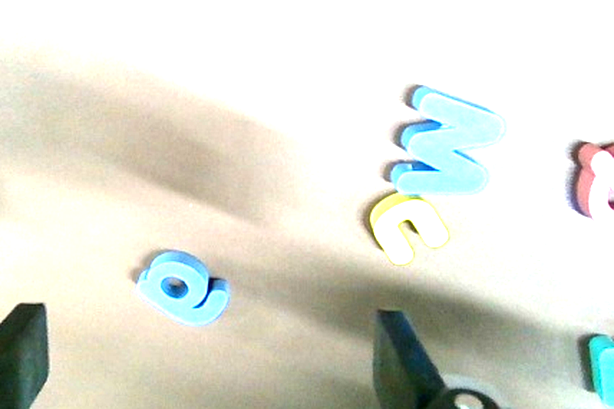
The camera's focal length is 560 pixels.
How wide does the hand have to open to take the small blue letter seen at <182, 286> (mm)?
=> 34
